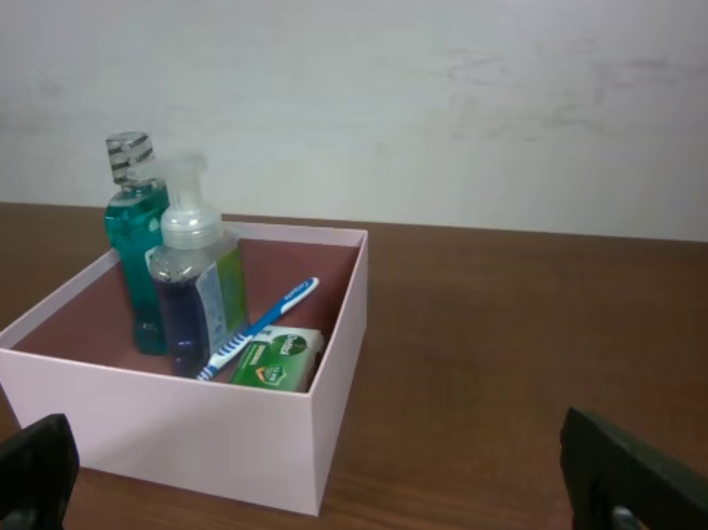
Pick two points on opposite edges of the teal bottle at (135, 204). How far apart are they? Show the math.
True size ≈ 17.0 cm
Edges: (134, 340), (136, 131)
Size in the image = √((136 − 134)² + (340 − 131)²) = 209 px
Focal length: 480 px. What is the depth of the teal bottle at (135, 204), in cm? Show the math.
Distance from the camera = focal length × true size / size in the image = 480 × 17.0 / 209 = 39.0 cm
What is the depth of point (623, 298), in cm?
44.6
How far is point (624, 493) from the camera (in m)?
0.070
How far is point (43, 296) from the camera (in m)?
0.497
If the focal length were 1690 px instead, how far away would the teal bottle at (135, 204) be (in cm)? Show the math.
Distance from the camera = focal length × true size / size in the image = 1690 × 17.0 / 209 = 137.5 cm
